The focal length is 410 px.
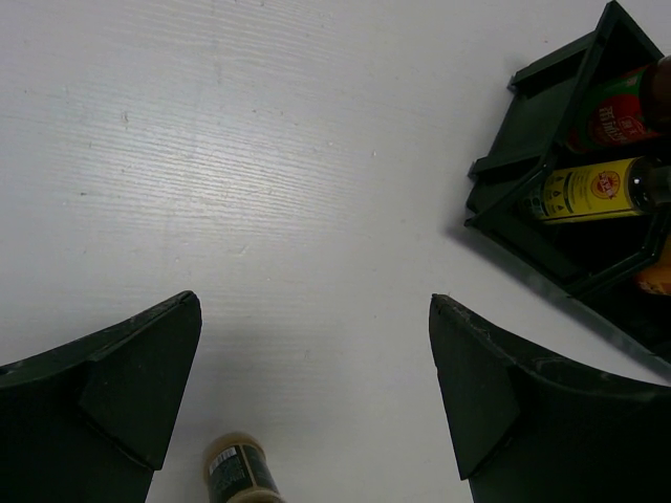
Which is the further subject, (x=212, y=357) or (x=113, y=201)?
(x=212, y=357)

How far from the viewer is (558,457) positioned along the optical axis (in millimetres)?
65

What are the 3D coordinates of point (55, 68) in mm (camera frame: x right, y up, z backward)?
(-155, 107, -232)

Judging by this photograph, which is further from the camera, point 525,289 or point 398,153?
point 525,289

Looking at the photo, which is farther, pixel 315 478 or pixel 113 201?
pixel 315 478

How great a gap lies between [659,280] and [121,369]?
1.261 ft

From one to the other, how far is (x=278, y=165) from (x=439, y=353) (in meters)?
0.19

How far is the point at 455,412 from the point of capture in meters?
0.12

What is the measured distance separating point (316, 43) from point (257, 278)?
0.17 metres

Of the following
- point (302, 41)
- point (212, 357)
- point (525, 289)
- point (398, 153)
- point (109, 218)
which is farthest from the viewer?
point (525, 289)

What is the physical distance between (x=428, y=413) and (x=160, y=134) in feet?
0.91

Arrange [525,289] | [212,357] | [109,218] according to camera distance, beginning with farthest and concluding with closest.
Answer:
1. [525,289]
2. [212,357]
3. [109,218]

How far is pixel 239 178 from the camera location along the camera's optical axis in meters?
0.27

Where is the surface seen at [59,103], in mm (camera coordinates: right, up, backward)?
(-153, 87, -233)

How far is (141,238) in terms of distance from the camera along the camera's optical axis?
0.25 meters

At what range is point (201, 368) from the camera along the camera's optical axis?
26.2 centimetres

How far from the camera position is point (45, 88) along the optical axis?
0.23 metres

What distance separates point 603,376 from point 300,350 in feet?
0.74

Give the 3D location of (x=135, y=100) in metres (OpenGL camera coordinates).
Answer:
(-0.116, 0.094, -0.247)

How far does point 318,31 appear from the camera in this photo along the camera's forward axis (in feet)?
0.95

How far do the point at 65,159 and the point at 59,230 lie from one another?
0.04 meters

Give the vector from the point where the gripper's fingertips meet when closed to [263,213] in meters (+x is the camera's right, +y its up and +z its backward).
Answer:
(-0.037, 0.045, -0.126)

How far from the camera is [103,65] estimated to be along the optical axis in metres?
0.24

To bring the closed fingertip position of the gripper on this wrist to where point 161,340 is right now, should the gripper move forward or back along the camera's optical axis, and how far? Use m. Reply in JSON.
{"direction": "back", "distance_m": 0.034}

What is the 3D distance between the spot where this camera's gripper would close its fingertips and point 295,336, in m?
0.14

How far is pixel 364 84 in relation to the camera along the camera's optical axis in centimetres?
30.2

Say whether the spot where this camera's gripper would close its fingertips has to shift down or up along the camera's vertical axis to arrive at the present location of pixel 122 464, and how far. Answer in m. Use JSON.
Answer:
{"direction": "down", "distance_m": 0.032}
